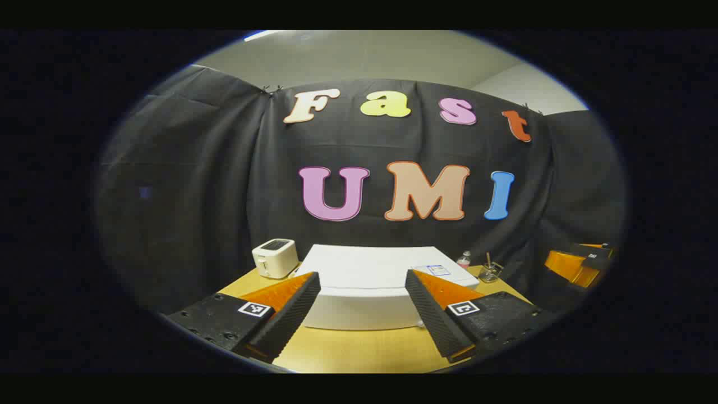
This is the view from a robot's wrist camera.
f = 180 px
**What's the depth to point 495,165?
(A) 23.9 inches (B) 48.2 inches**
A

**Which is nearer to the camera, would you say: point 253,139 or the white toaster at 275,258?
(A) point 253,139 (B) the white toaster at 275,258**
B

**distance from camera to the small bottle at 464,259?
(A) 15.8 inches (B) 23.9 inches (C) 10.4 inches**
B

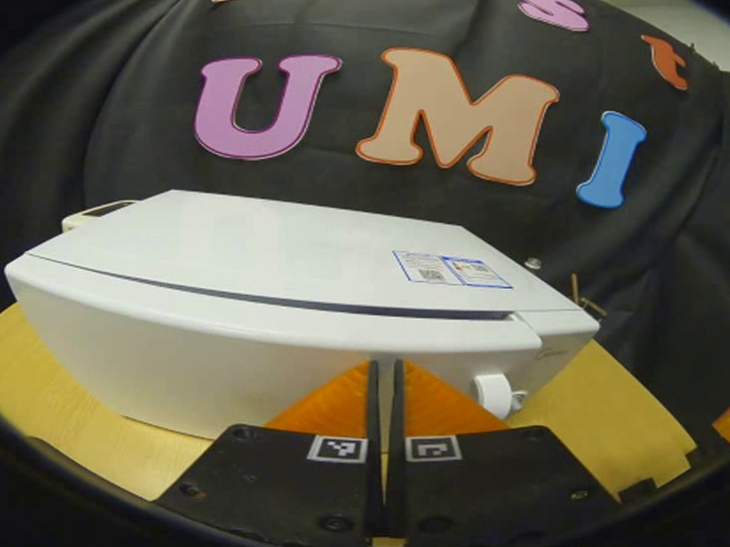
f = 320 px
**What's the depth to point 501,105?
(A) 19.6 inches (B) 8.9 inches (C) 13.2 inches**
A

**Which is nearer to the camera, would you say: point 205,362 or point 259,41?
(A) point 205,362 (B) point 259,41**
A

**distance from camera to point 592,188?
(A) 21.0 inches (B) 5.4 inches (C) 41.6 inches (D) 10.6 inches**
A

